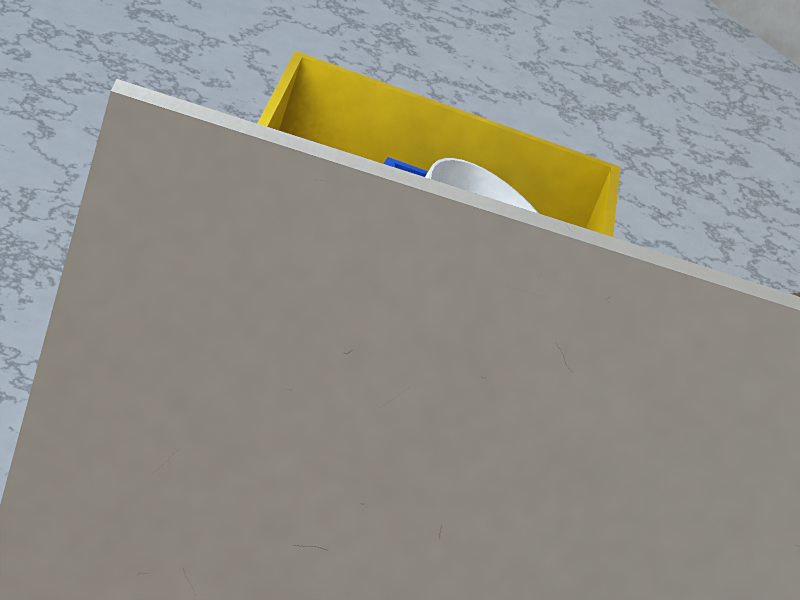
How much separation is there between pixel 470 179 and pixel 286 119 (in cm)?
28.3

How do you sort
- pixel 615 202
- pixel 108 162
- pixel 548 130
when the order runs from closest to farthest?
pixel 108 162 < pixel 615 202 < pixel 548 130

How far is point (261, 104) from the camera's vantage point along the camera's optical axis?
452.1 cm

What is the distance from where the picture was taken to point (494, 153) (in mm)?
2315

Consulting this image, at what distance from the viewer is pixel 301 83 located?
230.8 centimetres

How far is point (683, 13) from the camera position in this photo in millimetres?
5912

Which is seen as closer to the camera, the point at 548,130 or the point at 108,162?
the point at 108,162

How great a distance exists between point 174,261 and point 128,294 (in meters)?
0.04

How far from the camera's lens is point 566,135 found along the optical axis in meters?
4.90

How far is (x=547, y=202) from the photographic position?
2335 millimetres

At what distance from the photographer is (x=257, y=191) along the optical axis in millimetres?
1342

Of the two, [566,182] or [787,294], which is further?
[566,182]

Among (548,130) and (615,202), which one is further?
(548,130)

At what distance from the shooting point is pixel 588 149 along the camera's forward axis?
4.87m

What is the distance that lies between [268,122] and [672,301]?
33.52 inches

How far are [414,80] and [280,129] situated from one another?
101.79 inches

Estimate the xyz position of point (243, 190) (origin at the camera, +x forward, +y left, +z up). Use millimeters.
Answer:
(1343, 105, 74)

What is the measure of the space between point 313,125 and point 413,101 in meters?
0.12

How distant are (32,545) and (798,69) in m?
4.62

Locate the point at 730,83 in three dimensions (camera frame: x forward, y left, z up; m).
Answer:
(5.549, -0.919, 0.602)

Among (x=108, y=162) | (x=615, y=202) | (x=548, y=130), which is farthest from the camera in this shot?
(x=548, y=130)

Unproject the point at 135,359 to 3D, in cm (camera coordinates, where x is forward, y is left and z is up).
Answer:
(141.6, 18.8, -4.2)

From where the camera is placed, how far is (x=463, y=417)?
4.660ft
